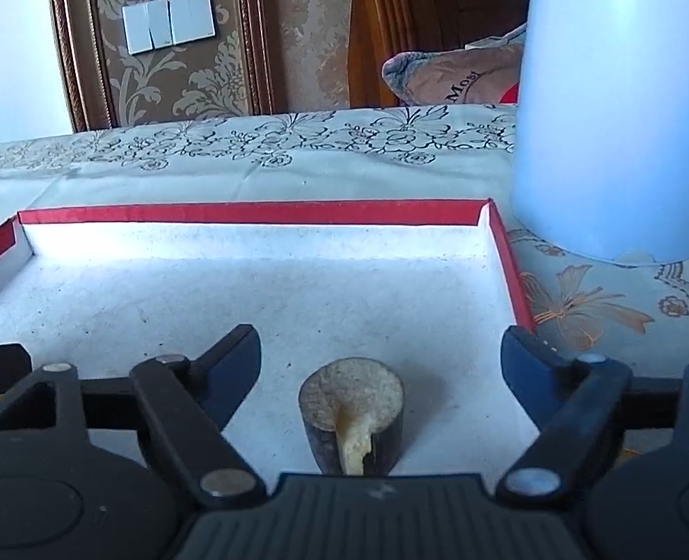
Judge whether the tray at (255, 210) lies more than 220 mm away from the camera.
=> Yes.
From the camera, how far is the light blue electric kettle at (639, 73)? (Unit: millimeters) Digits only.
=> 221
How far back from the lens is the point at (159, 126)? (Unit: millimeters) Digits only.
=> 551
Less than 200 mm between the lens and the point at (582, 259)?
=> No.
